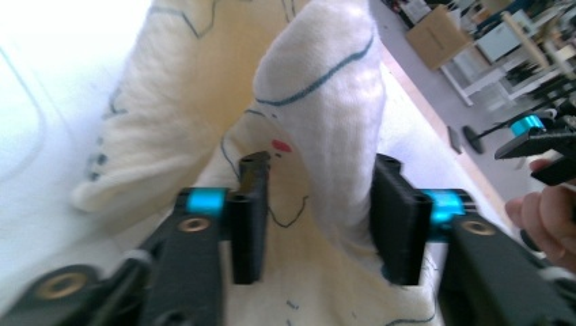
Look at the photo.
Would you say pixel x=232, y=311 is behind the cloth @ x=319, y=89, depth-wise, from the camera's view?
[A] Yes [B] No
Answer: [A] Yes
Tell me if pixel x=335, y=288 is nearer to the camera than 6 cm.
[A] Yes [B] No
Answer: [B] No
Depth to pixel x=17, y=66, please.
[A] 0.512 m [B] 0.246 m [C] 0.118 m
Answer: [C] 0.118 m
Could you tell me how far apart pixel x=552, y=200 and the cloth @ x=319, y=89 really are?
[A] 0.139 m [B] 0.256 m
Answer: [B] 0.256 m
